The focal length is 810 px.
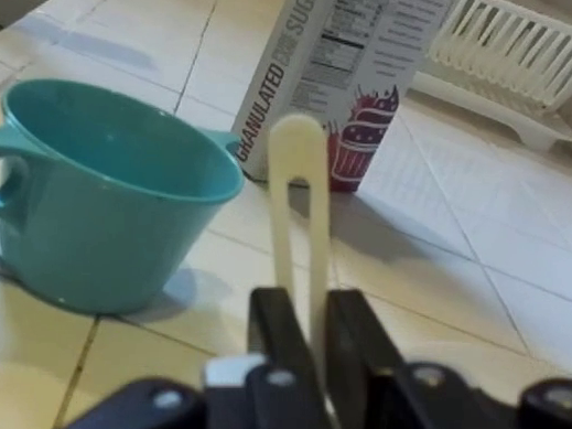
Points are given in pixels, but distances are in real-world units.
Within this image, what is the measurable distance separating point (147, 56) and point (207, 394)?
571 mm

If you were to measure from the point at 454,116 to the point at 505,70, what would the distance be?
11.3 cm

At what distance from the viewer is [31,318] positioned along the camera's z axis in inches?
11.08

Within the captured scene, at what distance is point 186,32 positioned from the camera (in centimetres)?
81.2

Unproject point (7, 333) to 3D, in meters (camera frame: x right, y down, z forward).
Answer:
(-0.096, 0.041, 0.267)

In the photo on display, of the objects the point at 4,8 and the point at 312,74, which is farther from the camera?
the point at 4,8

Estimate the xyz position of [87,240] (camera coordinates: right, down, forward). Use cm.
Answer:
(-6.9, 0.9, 27.5)

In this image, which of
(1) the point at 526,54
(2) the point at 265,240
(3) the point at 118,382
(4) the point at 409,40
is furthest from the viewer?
(1) the point at 526,54

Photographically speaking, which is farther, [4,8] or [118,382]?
[4,8]

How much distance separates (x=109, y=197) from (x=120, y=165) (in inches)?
3.39

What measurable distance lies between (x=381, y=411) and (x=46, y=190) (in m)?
0.169

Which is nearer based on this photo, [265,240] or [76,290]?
[76,290]

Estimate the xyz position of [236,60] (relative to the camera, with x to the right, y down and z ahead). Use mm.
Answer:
(-50, -149, 791)

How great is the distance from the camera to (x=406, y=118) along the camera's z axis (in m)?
0.880

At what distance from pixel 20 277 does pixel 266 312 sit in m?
0.169

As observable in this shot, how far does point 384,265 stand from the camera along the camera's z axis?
48.2cm

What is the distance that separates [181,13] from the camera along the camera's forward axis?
87.9 centimetres

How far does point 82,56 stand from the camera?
1.947 ft

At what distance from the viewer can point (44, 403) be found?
245mm

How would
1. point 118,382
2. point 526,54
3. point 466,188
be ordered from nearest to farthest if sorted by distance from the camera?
point 118,382 < point 466,188 < point 526,54

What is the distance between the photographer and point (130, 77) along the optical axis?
0.599 m

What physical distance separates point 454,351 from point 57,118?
0.226 metres

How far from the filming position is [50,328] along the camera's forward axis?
0.922 ft
